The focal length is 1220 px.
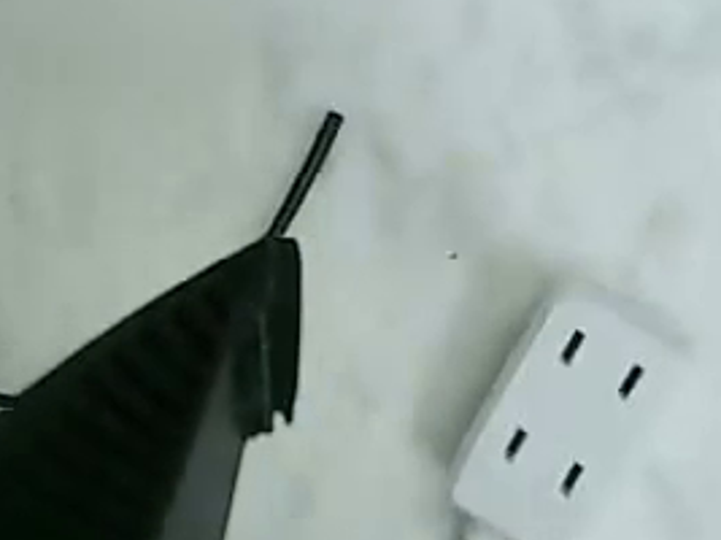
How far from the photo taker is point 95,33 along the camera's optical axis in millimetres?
269

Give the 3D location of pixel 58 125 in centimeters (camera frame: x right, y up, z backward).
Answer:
(-6.8, 3.2, -27.3)

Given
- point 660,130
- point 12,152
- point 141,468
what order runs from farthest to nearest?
point 12,152 > point 660,130 > point 141,468

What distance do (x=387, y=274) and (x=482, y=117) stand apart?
3.8 cm

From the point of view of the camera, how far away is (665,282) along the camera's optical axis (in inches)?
9.30

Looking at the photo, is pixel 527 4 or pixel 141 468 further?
pixel 527 4

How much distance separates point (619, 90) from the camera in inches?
9.20

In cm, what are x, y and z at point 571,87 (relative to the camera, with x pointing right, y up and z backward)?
(4.1, 3.5, -23.6)

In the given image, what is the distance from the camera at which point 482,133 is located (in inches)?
9.59

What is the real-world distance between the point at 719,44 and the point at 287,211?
0.092m

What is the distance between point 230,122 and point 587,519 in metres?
0.108

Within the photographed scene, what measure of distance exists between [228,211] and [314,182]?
21 millimetres

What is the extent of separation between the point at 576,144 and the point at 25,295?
128 millimetres

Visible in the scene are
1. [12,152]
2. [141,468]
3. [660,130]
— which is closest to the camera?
[141,468]

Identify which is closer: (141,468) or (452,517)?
(141,468)

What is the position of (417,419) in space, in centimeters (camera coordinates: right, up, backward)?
(1.2, -3.0, -25.7)

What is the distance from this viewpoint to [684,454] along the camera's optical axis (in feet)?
0.791

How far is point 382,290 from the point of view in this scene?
0.256 m

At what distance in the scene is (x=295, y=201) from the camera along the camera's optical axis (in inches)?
9.99

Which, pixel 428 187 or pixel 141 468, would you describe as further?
pixel 428 187

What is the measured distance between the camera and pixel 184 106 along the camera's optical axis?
0.265m

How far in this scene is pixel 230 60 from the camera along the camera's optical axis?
0.261 m

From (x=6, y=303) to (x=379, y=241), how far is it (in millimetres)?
89
